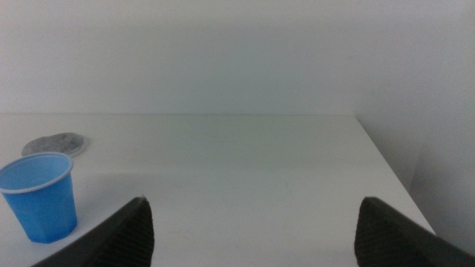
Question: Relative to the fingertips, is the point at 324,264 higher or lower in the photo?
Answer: lower

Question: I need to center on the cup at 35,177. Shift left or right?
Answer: left

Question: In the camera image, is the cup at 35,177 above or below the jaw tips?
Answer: above

